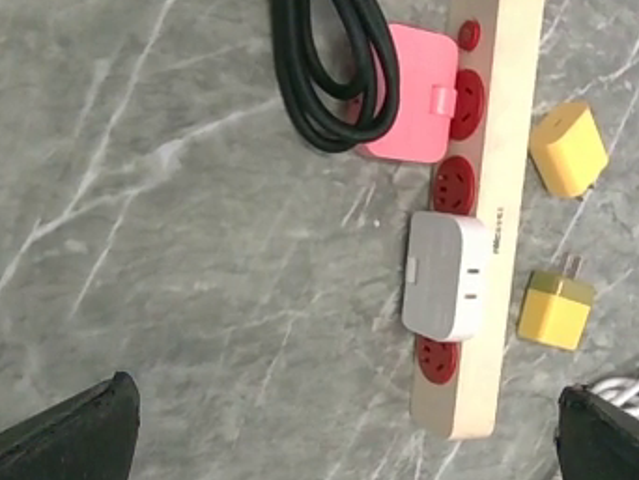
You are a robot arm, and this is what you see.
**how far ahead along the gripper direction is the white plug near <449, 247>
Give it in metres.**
0.178 meters

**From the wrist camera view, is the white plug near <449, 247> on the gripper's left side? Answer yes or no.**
no

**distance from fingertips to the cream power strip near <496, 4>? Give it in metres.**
0.282 meters

